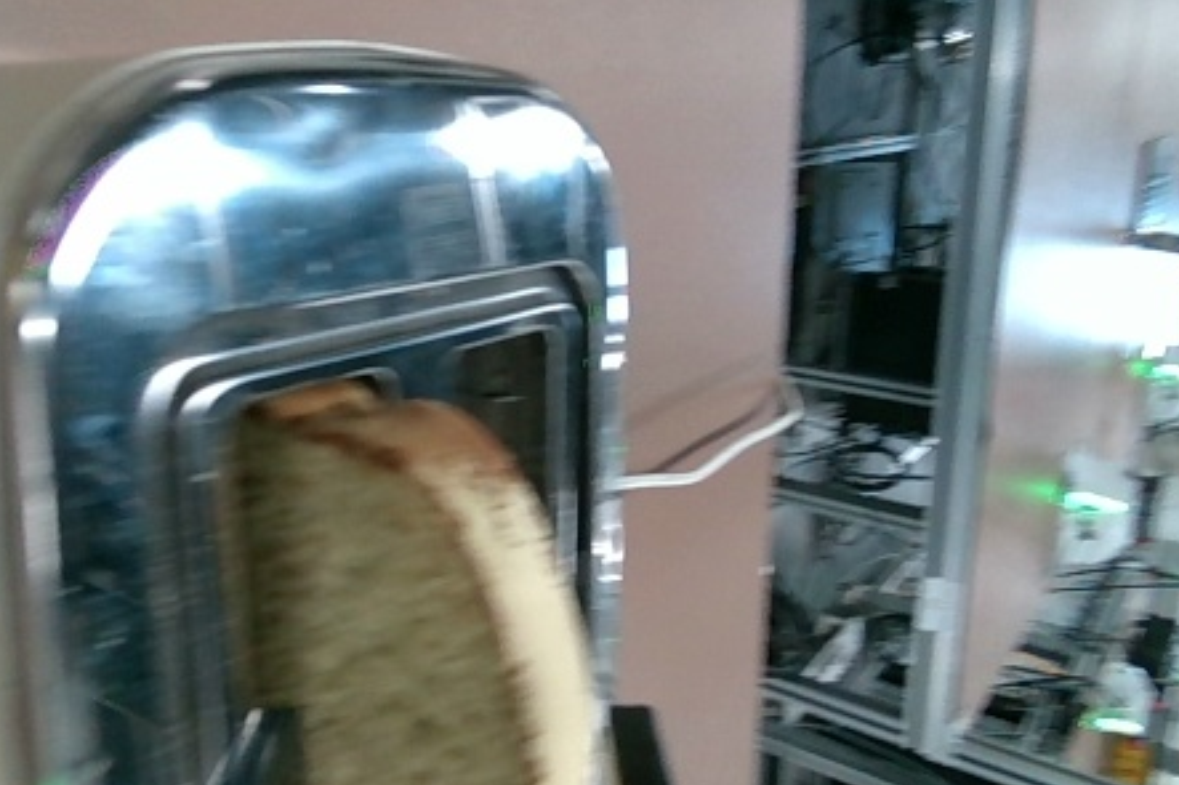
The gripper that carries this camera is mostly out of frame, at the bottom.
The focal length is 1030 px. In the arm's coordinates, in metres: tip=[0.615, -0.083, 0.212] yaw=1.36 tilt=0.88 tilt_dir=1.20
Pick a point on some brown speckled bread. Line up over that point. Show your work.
Brown speckled bread: at (413, 647)
Spot straight below the gripper: (336, 698)
Offset right in the picture ~ 0.007 m
Offset up in the picture ~ 0.012 m
Picture right, in the arm's axes = (cos(yaw), sin(yaw)) = (cos(1.36), sin(1.36)) = (0.209, 0.978)
Picture up, in the arm's axes = (-sin(yaw), cos(yaw)) = (-0.978, 0.209)
Move = offset right * picture right + offset up * picture up = 0.007 * (0.209, 0.978) + 0.012 * (-0.978, 0.209) = (-0.010, 0.009) m
New position = tip + move = (0.615, -0.083) + (-0.010, 0.009) = (0.605, -0.074) m
Distance to move = sqrt((-0.010)**2 + 0.009**2) = 0.013 m
Lined up already (within 0.02 m)? 0.013 < 0.02, so yes
